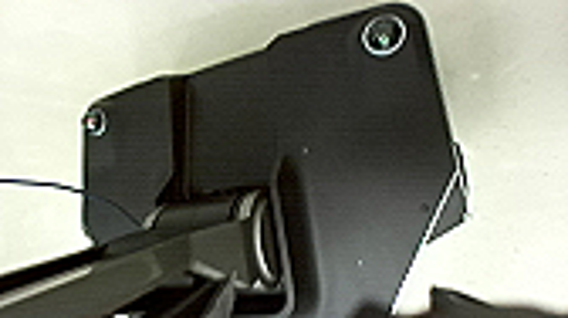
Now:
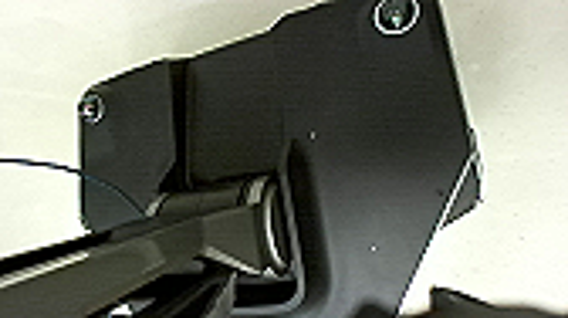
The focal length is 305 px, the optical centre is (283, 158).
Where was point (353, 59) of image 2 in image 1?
[343, 78]
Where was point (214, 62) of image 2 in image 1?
[212, 78]
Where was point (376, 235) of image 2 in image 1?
[363, 249]
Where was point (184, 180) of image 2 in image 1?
[181, 192]
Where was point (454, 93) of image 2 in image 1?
[440, 110]
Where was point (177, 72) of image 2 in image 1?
[176, 89]
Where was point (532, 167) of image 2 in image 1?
[526, 180]
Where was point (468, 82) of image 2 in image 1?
[460, 97]
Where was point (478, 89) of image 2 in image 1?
[472, 102]
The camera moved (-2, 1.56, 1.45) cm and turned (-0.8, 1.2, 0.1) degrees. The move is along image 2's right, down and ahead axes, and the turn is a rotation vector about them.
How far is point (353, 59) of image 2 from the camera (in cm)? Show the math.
Match in image 1: (343, 78)
Lens distortion: small
Without the rotation = (343, 78) rotated by (0.8, -1.2, -0.1) degrees = (336, 74)
Parallax in x = 336 - 353 = -17 px
Pixels from centre = 336 - 283 = 53 px
Depth = (focal length · move right - pixels from centre · move ahead) / parallax = (305 · (-2) - 53 · 1.45) / (-17) = (-610 - 76.85) / (-17) = -686.85 / (-17) = 40.4 cm
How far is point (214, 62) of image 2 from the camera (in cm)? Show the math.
Match in image 1: (212, 78)
Lens distortion: small
Without the rotation = (212, 78) rotated by (0.8, -1.2, -0.1) degrees = (205, 73)
Parallax in y = 73 - 62 = 11 px
Pixels from centre = 73 - 158 = -85 px
Depth = (focal length · move down - pixels from centre · move ahead) / parallax = (305 · 1.56 - (-85) · 1.45) / 11 = (475.8 - (-123.25)) / 11 = 599.05 / 11 = 54.5 cm
